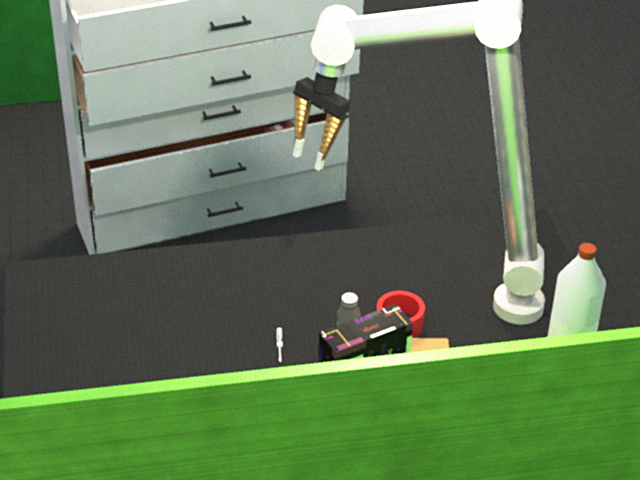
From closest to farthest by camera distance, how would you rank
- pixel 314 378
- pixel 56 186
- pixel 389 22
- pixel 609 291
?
pixel 314 378, pixel 389 22, pixel 609 291, pixel 56 186

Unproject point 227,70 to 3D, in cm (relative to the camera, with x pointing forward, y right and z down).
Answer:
(351.6, -24.3, -44.5)

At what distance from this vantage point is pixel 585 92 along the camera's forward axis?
15.047 ft

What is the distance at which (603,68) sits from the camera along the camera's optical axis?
15.453ft

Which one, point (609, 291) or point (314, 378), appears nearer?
point (314, 378)

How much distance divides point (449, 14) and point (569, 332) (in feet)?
2.064

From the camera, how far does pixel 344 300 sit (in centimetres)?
255.6

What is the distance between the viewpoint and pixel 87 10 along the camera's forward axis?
343.9cm

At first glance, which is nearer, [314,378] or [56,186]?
[314,378]

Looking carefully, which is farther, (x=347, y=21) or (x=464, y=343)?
(x=464, y=343)

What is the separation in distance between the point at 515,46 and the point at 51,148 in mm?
2273

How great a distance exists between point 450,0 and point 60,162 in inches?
66.98

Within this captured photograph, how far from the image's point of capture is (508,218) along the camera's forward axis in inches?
101.32

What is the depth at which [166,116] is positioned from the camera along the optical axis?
11.968ft

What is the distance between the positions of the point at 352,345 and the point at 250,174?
1.535 m

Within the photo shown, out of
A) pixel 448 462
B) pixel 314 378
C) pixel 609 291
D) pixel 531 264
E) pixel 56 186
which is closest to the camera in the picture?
pixel 314 378

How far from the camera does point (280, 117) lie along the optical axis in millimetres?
3795

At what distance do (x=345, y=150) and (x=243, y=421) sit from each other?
2.087 metres

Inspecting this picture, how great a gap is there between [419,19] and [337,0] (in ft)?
3.855

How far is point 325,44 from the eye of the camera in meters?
2.416

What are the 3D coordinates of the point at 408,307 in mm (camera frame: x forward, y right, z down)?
(2715, 180, 137)

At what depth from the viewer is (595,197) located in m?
4.122

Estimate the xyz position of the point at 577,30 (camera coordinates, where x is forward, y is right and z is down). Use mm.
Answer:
(4913, 946, -769)
